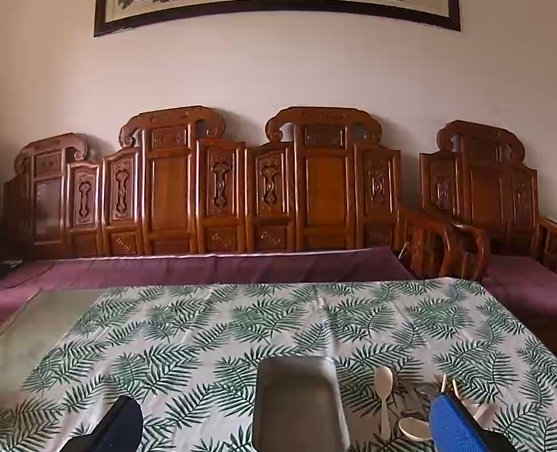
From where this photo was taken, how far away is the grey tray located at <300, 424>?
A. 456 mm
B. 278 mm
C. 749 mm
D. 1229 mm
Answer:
A.
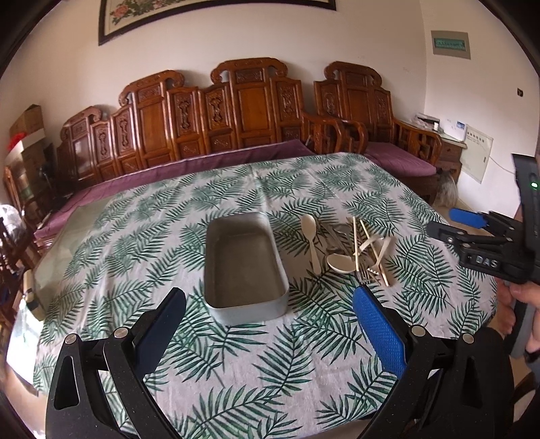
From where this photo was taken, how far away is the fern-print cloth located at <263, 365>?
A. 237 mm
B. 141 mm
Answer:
A.
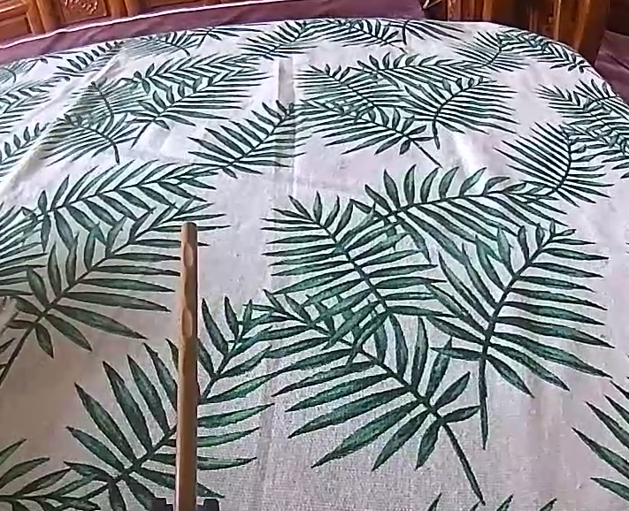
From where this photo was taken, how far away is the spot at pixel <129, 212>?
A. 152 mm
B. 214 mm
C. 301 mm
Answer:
C.
